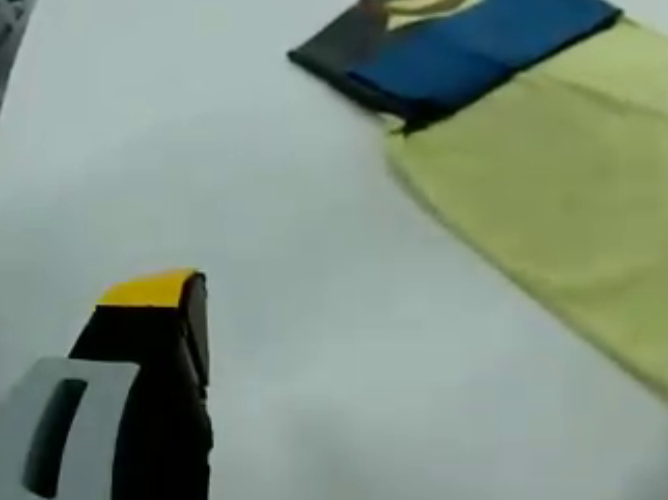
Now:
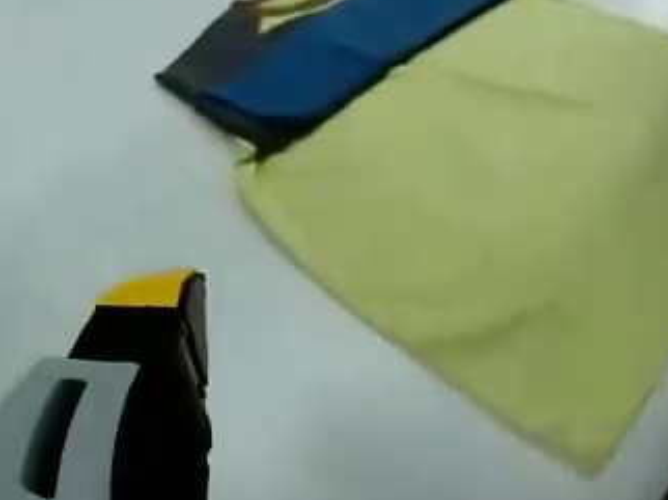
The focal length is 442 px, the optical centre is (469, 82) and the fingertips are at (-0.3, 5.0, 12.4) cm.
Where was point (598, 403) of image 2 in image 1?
out of view
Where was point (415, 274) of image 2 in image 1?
[545, 239]
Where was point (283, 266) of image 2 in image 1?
[429, 222]
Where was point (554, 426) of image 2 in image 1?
[657, 367]
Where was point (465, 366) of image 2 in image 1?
[586, 315]
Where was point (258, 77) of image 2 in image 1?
[397, 66]
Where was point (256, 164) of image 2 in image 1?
[404, 137]
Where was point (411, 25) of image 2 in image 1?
[530, 40]
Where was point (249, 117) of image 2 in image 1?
[393, 98]
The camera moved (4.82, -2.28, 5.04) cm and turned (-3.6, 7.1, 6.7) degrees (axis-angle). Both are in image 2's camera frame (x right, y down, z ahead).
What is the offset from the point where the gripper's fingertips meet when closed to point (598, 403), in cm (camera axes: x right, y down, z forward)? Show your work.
In image 1: out of view, so can't triangulate
Depth ≈ 14.6 cm
Right of the camera ≈ 5.5 cm
Down from the camera ≈ 13.7 cm
From the fingertips = (right, down, depth) − fingertips = (5.5, 13.7, 14.6) − (-0.3, 5.0, 12.4) = (5.8, 8.7, 2.2) cm
If I closed now, would that point be between the fingertips? no
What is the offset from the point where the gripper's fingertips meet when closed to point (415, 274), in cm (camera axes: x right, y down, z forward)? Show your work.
In image 1: (545, 239)
Lens distortion: too large to triangulate
Depth ≈ 19.6 cm
Right of the camera ≈ -2.6 cm
Down from the camera ≈ 9.2 cm
From the fingertips = (right, down, depth) − fingertips = (-2.6, 9.2, 19.6) − (-0.3, 5.0, 12.4) = (-2.3, 4.2, 7.2) cm
If I closed now, would that point be between the fingertips? no
